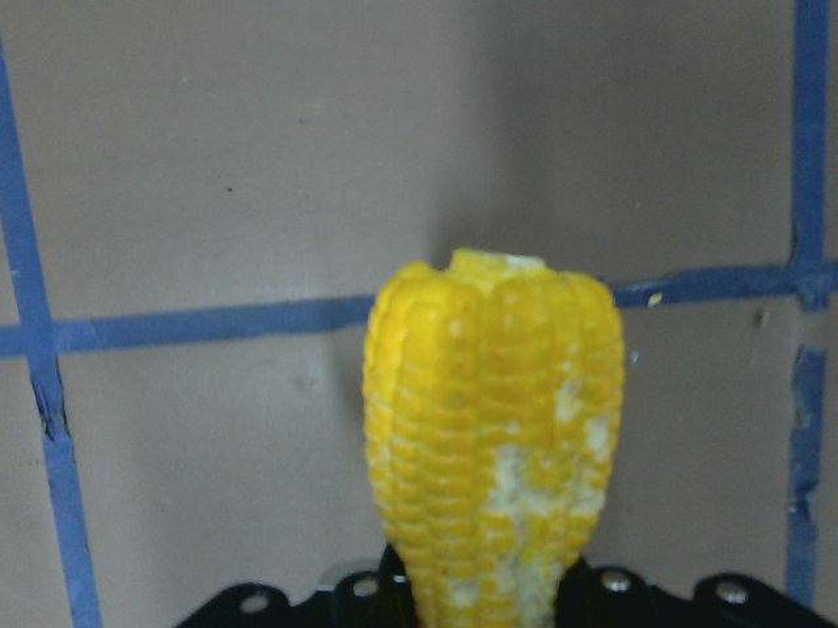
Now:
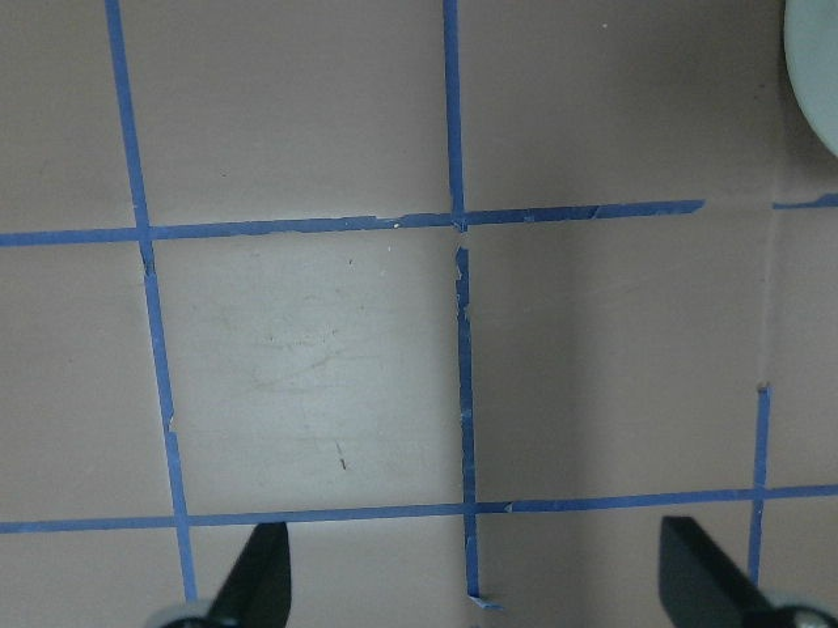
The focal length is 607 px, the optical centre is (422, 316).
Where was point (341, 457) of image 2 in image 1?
out of view
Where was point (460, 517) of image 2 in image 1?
out of view
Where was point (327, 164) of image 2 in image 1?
[487, 152]
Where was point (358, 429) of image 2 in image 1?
out of view
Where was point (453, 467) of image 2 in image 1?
out of view
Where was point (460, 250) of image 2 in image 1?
[810, 353]
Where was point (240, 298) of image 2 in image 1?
[272, 485]
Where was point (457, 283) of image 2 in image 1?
[800, 431]
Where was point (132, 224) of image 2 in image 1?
[13, 311]
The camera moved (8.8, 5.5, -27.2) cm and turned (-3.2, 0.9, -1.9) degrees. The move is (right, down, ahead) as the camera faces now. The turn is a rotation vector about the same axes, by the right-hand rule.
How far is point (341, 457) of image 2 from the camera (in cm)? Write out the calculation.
Match in image 1: out of view, so can't triangulate
Estimated depth ≈ 49.3 cm
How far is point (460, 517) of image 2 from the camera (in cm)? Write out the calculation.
Match in image 1: out of view, so can't triangulate
Estimated depth ≈ 50.5 cm
